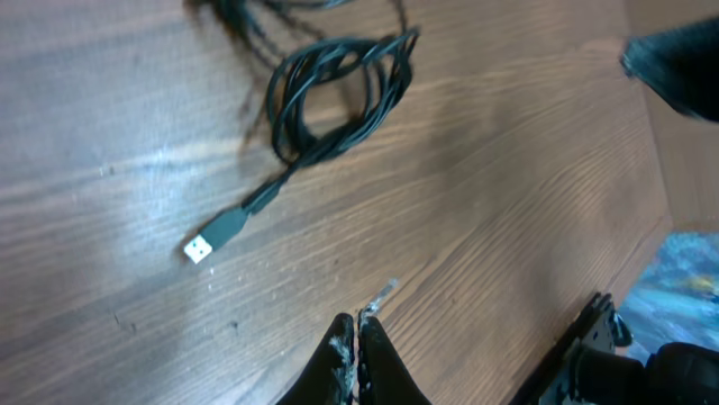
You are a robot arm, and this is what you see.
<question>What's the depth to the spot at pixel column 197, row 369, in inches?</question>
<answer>The depth is 9.2 in.</answer>
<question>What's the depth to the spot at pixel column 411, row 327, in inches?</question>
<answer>The depth is 13.4 in.</answer>
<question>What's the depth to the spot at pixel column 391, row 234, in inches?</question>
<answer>The depth is 13.2 in.</answer>
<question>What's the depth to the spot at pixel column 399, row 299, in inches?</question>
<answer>The depth is 13.2 in.</answer>
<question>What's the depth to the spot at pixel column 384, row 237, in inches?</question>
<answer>The depth is 13.0 in.</answer>
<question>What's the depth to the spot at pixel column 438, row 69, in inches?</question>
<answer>The depth is 15.4 in.</answer>
